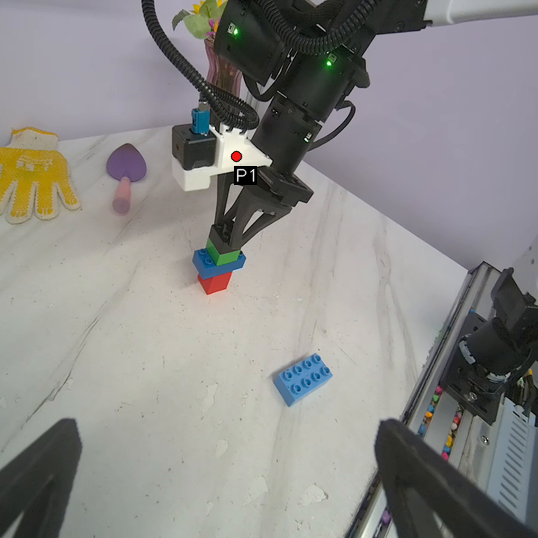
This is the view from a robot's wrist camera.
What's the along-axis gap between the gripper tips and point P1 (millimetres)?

Estimated 233 millimetres.

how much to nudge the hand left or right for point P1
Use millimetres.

3 millimetres right, approximately.

